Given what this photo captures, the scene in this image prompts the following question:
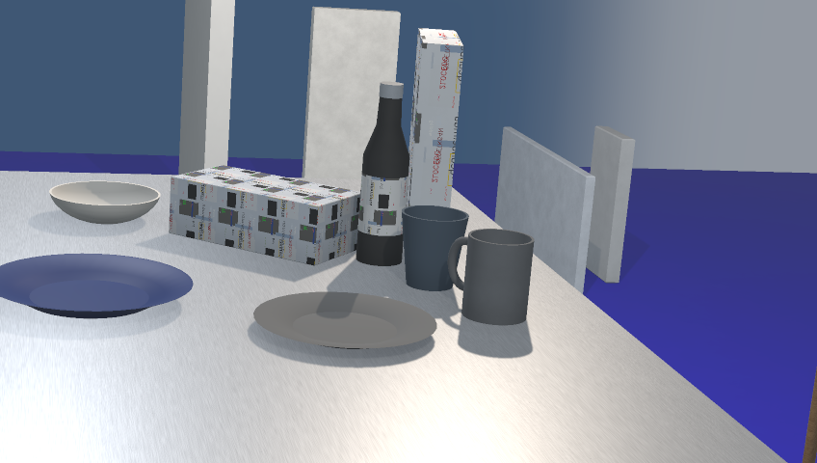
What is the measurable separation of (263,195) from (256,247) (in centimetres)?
7.0

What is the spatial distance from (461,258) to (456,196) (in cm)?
38.2

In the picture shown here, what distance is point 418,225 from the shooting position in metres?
1.710

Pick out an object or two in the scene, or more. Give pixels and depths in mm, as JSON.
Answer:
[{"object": "plate", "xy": [345, 320], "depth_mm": 1582}, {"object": "box", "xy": [265, 213], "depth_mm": 1829}]

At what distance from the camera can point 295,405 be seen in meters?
1.331

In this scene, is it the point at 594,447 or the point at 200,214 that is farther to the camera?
the point at 200,214

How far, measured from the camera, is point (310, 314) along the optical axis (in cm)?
159.3

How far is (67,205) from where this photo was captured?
189.4cm

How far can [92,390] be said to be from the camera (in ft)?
4.362

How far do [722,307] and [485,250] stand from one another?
314.9cm

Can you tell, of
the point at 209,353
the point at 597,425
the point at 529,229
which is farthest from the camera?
the point at 529,229

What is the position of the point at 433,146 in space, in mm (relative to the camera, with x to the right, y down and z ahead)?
(33, -116, 1946)

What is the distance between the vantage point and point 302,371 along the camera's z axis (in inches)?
55.98

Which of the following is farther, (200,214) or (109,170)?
(109,170)

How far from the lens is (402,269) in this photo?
182.2cm

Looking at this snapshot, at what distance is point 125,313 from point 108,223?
411mm

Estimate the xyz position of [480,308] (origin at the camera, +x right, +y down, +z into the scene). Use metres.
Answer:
(0.081, 0.087, 1.623)

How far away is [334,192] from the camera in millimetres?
1873
